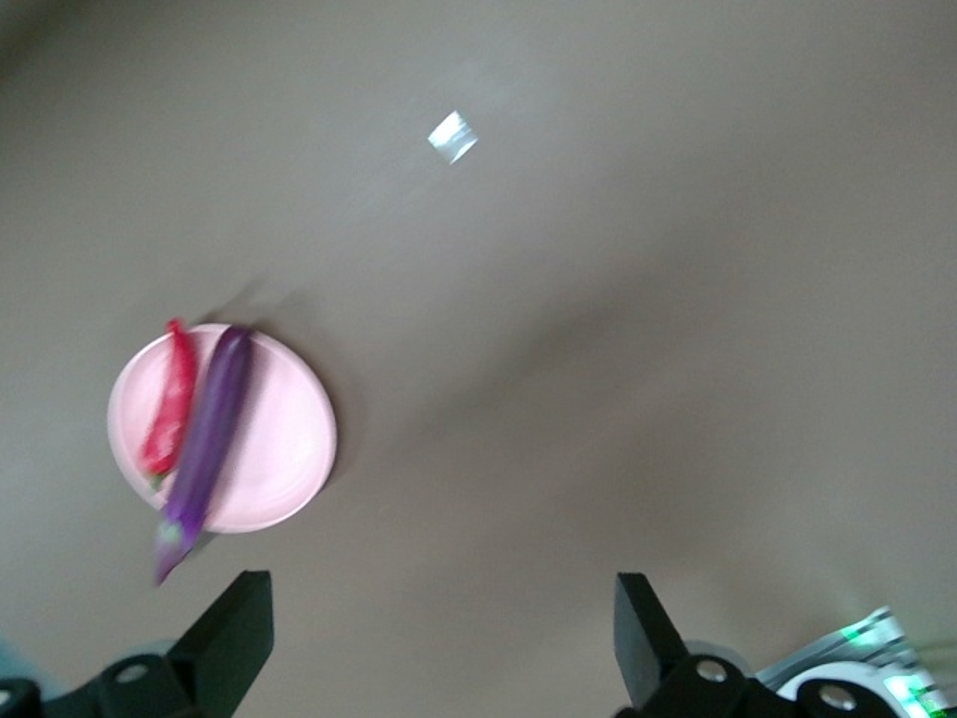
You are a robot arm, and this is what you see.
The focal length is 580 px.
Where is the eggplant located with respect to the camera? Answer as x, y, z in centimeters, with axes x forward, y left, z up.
49.9, 23.5, -5.8
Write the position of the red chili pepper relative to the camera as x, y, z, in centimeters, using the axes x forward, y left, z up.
51.3, 28.3, -6.8
